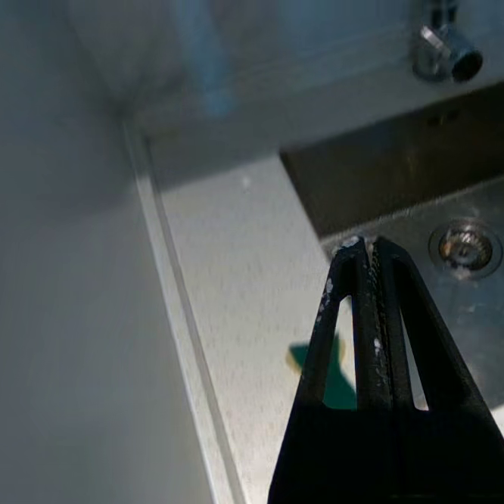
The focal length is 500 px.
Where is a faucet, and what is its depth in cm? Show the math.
Position in the image: (446, 55)
Opposite edges: (412, 41), (468, 41)
Apparent span = 468 − 412 = 56 px
Actual span ≈ 7.1 cm
Distance from the camera = focal length × actual span ÷ apparent span = 500 × 7.1 ÷ 56 = 63.4 cm
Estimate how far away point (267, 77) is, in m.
0.62
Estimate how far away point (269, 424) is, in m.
0.45
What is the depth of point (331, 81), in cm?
65.0
